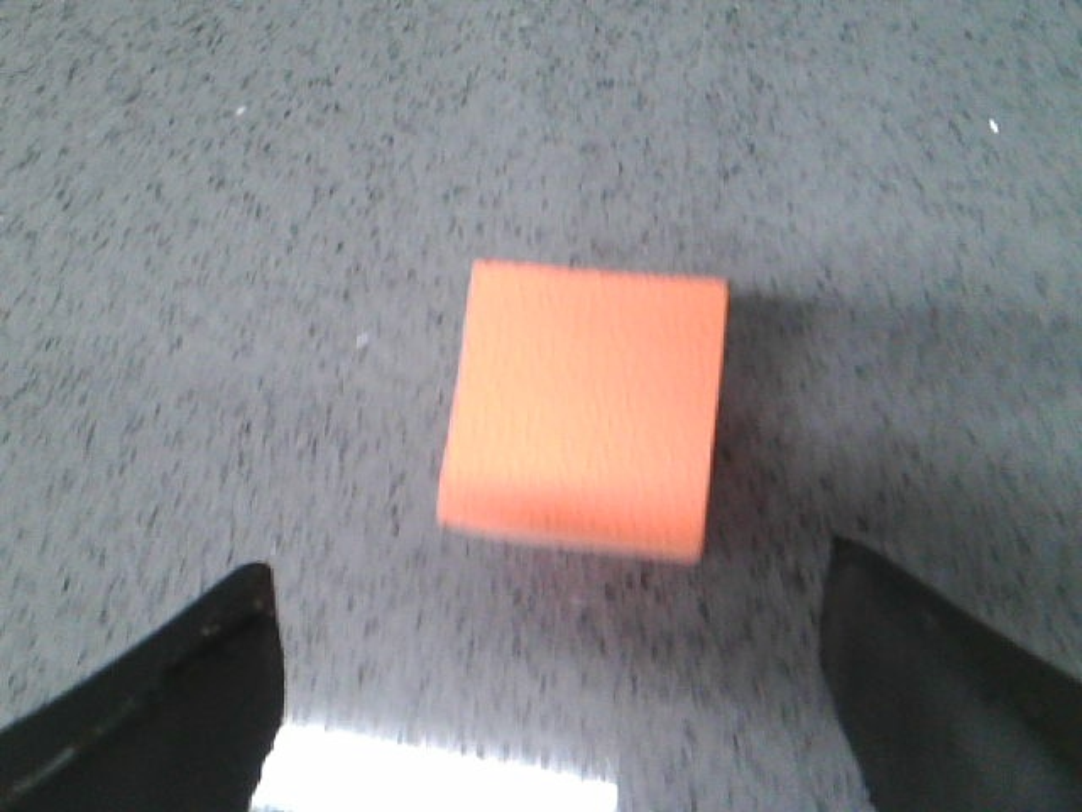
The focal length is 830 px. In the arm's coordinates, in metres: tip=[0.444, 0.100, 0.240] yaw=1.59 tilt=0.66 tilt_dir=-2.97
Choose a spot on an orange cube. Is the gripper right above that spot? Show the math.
Orange cube: pixel (584, 415)
Spot straight below the gripper: (608, 625)
Offset right in the image: about 0.000 m
Offset up in the image: about 0.045 m
Image right, in the arm's axes = (cos(yaw), sin(yaw)) = (cos(1.59), sin(1.59)) = (-0.019, 1.000)
Image up, in the arm's axes = (-sin(yaw), cos(yaw)) = (-1.000, -0.019)
Move = offset right * image right + offset up * image up = 0.000 * (-0.019, 1.000) + 0.045 * (-1.000, -0.019) = (-0.045, -0.001) m
Target = tip + move = (0.444, 0.100) + (-0.045, -0.001) = (0.399, 0.099) m
Length of the move = sqrt((-0.045)^2 + (-0.001)^2) = 0.045 m
Lined up (within 0.02 m)? 0.045 >= 0.02, so no
